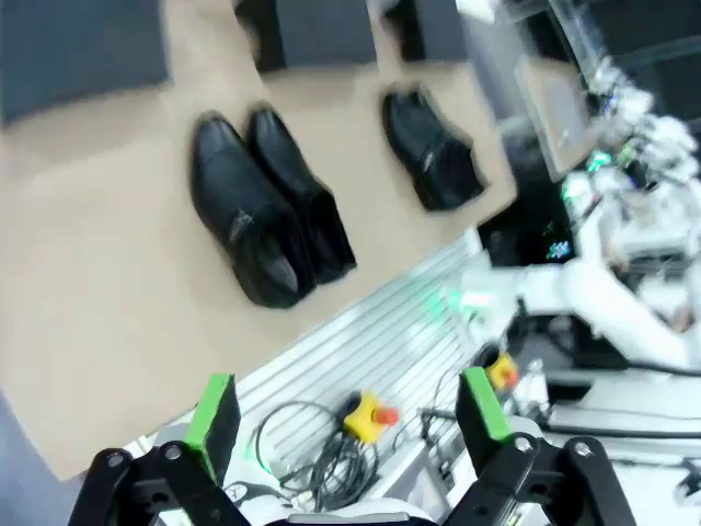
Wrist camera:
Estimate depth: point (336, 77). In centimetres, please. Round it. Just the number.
66
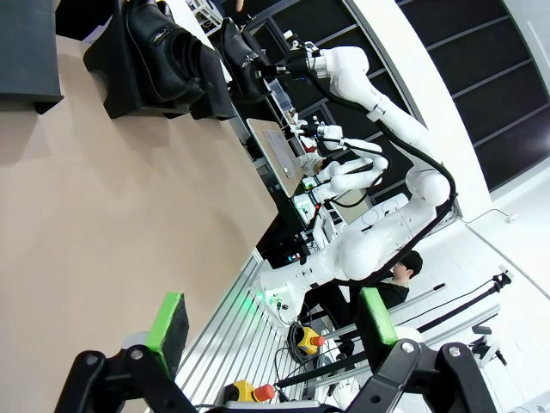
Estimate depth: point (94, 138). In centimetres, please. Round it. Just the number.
43
